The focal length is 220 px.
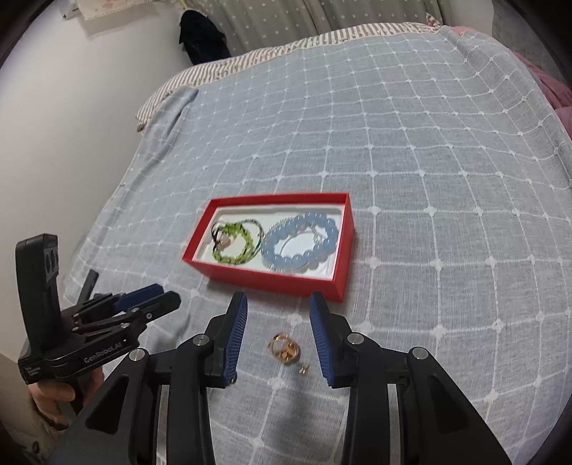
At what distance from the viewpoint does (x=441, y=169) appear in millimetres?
249

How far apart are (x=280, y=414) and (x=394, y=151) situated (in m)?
0.39

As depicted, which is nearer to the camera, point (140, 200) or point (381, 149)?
point (381, 149)

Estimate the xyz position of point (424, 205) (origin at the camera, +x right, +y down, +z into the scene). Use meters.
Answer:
(0.182, -0.045, 0.232)

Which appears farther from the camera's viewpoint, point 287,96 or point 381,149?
point 287,96

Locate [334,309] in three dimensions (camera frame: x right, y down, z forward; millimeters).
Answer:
(55, 69, 210)

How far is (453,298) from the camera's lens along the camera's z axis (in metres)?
0.16

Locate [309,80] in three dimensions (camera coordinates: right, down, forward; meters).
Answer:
(0.090, -0.482, 0.526)

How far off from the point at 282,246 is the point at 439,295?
0.567 feet

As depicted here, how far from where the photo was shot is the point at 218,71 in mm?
717

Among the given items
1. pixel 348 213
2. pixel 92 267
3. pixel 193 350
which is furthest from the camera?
pixel 92 267

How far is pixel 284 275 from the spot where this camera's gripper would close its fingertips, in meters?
0.06

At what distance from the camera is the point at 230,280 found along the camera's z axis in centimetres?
26.0

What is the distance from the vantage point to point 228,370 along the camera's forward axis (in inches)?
2.73

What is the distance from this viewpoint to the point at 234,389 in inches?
7.61

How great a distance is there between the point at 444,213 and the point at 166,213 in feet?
1.67

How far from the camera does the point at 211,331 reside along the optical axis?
0.277 feet

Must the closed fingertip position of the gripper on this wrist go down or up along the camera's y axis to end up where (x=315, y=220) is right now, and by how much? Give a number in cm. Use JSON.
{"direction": "up", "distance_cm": 5.8}

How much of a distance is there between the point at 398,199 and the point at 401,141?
0.473 feet

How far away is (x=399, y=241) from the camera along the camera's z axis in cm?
22.3

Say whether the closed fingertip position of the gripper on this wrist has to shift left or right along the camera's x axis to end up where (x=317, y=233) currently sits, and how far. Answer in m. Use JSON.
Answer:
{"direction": "right", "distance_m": 0.037}

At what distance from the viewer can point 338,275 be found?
0.598 ft

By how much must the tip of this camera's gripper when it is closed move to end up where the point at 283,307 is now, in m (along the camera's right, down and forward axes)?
(0.003, 0.035, 0.103)

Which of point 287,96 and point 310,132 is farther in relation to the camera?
point 287,96

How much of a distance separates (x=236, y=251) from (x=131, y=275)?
11.27 inches

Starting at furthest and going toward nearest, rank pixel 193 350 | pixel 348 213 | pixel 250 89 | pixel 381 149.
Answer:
pixel 250 89 → pixel 381 149 → pixel 348 213 → pixel 193 350

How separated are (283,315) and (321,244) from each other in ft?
0.28
